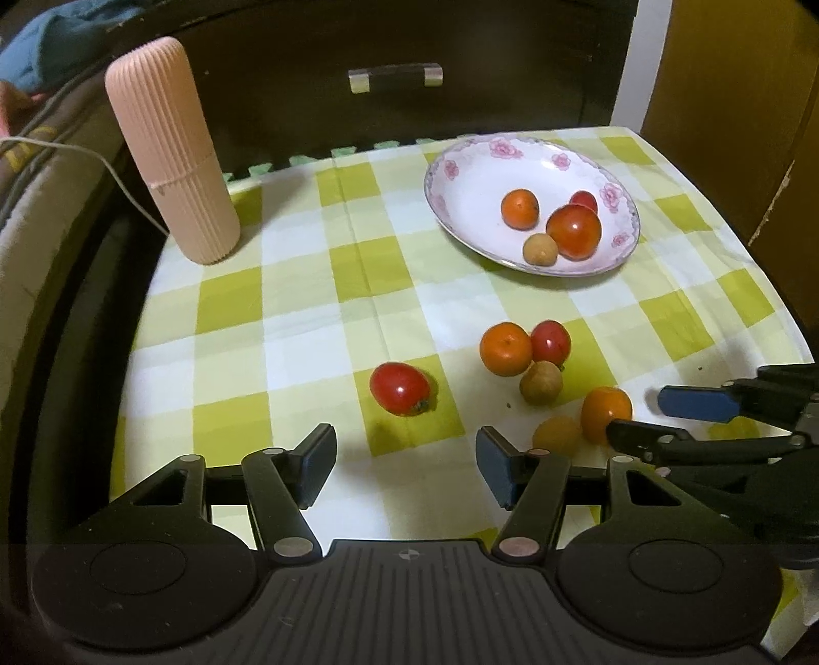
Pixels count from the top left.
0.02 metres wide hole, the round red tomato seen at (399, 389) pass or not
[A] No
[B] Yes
A

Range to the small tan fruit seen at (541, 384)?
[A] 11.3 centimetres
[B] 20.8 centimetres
B

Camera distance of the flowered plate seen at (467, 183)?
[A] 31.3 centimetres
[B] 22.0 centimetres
A

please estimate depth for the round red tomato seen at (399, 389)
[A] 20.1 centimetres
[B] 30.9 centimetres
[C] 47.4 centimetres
A

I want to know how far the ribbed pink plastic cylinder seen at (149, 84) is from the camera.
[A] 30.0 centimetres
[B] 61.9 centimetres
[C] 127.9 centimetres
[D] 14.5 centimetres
D

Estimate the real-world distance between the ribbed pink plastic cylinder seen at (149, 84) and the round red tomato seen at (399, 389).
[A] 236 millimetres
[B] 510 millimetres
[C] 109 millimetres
A

